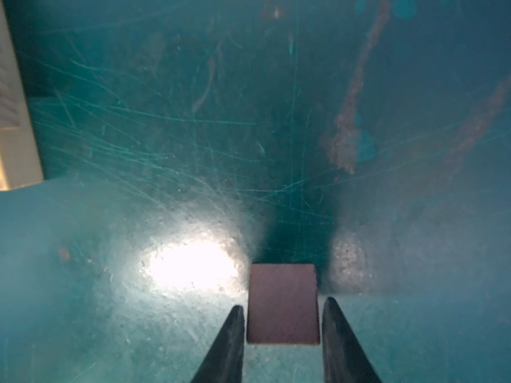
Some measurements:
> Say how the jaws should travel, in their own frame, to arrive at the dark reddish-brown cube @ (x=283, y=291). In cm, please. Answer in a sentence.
In the end effector's own frame, reaching the dark reddish-brown cube @ (x=283, y=291) takes a move of 0.6 cm to the right, 1.0 cm up and 0.3 cm forward.
